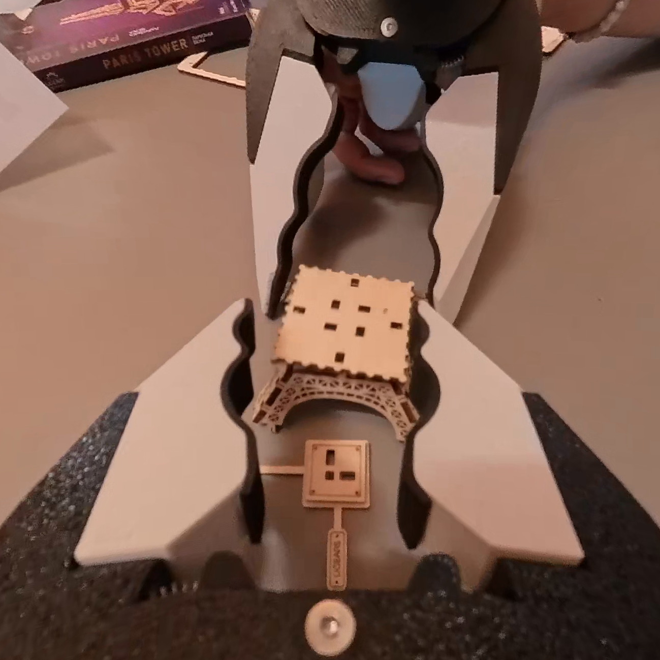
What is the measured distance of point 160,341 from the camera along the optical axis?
192 mm

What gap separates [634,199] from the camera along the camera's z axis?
0.21 m

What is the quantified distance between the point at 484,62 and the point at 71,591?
0.589ft

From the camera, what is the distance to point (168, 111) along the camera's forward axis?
280 millimetres

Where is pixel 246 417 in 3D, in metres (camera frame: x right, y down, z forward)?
(-0.035, 0.037, 0.171)

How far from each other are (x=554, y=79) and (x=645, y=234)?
0.13 metres

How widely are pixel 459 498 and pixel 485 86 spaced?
0.14m

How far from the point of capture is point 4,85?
0.723ft

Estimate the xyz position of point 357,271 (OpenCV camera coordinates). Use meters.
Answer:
(0.014, -0.029, 0.205)

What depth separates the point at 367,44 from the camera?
0.494 ft

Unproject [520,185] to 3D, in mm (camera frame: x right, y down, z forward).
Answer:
(104, -78, 226)

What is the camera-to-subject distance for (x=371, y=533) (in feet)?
0.48

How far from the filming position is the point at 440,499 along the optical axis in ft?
0.23

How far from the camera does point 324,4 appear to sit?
14.8cm

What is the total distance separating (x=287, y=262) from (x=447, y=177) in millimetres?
74

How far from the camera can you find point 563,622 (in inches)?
2.05

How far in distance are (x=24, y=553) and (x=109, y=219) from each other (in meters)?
0.21

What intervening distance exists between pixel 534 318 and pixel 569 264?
37 mm
